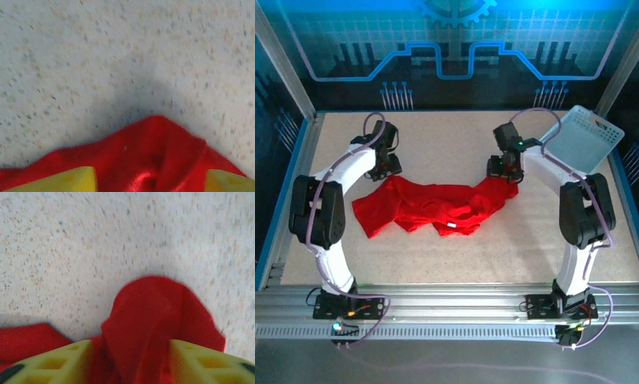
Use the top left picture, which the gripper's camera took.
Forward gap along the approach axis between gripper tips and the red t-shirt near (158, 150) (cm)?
About 3.9 cm
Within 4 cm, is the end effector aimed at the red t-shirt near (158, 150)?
Yep
